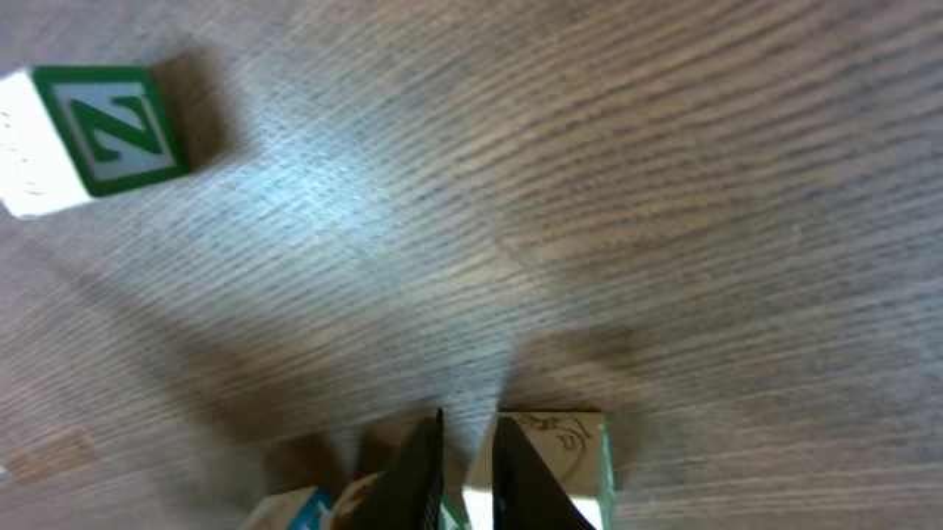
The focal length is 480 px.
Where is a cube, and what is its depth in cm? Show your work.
Location: (90, 147)
Opposite edges: (61, 67), (98, 198)
Apparent span = √((98 − 61)² + (198 − 67)²) = 136 px
Real span ≈ 3.0 cm
Depth = focal length × real span ÷ apparent span = 480 × 3.0 ÷ 136 = 10.6 cm
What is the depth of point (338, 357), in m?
0.143
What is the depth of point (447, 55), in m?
0.104
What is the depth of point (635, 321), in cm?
11.2
